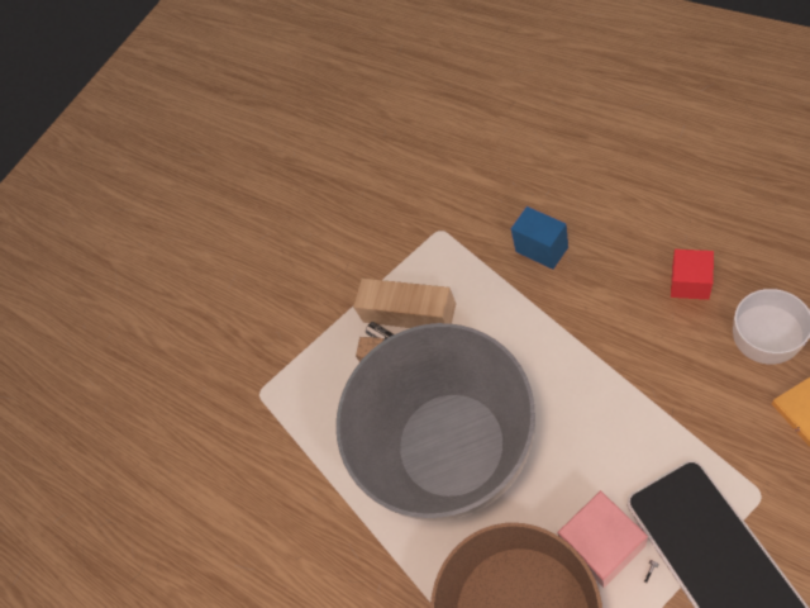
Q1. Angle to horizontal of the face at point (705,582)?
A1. roughly 0 degrees

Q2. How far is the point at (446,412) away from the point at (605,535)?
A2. roughly 17.9 centimeters

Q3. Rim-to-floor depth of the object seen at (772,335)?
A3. roughly 2.5 centimeters

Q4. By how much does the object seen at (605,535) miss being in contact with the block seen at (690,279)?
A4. roughly 19.9 centimeters

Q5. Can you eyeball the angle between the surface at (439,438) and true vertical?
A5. roughly 90 degrees

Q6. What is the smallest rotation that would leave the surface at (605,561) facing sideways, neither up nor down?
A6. roughly 90 degrees

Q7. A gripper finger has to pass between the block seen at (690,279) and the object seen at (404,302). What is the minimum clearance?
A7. roughly 19.8 centimeters

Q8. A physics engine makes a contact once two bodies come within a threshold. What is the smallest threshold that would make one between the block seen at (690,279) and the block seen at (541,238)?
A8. roughly 9.7 centimeters

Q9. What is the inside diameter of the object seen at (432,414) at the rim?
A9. roughly 15.4 centimeters

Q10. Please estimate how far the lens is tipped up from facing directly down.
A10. roughly 31 degrees

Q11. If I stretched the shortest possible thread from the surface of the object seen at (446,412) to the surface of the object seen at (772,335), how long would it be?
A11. roughly 18.6 centimeters

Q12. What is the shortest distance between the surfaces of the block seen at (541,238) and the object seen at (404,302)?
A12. roughly 8.0 centimeters

